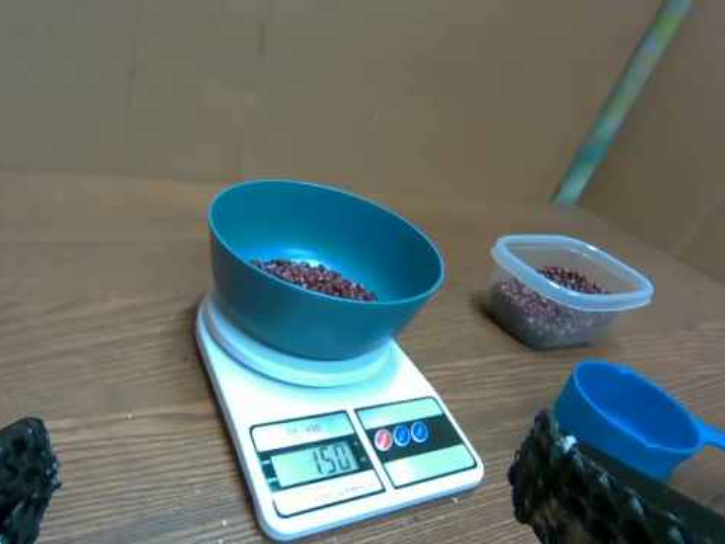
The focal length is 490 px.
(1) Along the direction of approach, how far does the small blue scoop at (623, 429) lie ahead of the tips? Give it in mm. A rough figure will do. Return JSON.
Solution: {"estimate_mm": 180}
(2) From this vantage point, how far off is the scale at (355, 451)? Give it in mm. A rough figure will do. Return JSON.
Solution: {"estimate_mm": 297}
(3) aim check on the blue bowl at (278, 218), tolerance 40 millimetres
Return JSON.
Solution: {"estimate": false}
